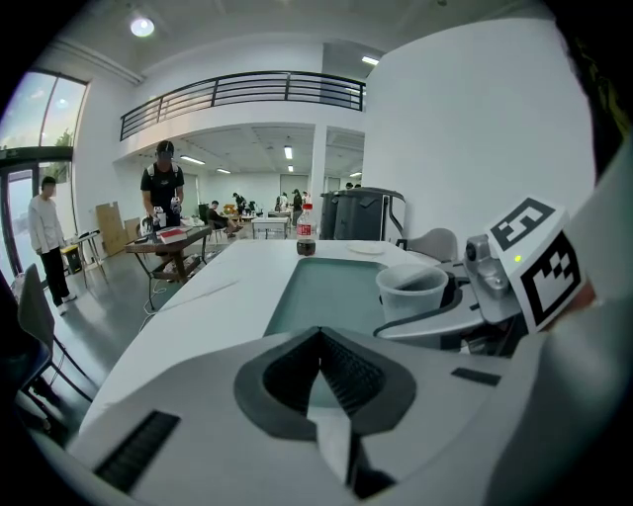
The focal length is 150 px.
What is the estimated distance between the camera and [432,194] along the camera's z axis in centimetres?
117.6

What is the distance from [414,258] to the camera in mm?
500

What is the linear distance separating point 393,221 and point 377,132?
69.27 inches

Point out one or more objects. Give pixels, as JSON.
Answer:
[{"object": "cup", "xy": [409, 290]}]

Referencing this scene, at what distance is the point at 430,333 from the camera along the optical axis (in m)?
0.088

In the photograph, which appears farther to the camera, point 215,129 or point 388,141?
point 215,129

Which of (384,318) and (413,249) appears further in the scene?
(413,249)

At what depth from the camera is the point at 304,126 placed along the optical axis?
7.549 ft

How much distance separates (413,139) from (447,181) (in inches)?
28.16

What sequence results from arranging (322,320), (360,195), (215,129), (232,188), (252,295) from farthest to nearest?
(232,188) → (215,129) → (360,195) → (252,295) → (322,320)

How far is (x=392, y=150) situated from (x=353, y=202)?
1218mm

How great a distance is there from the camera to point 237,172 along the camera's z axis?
4547mm

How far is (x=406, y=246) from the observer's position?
1.300m

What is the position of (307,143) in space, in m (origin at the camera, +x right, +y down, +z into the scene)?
(-0.273, -3.071, 3.577)

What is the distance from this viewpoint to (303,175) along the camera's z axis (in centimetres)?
467.8

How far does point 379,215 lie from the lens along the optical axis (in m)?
1.314

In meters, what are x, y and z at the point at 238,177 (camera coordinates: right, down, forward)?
(-2.779, -2.739, 4.608)

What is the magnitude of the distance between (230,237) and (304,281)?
15.184ft
